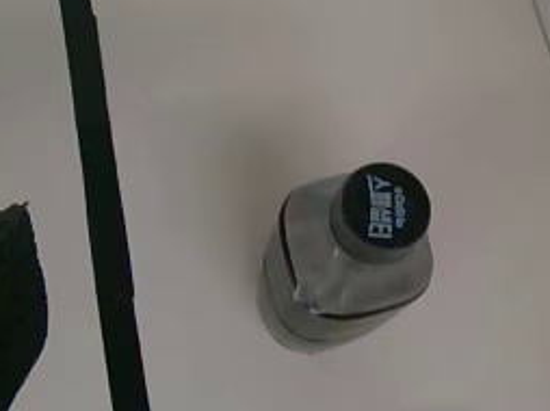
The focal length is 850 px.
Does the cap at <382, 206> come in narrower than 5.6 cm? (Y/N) Y
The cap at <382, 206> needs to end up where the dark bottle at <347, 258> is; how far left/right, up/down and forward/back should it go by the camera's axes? left 1.5 cm, down 2.2 cm, forward 1.2 cm
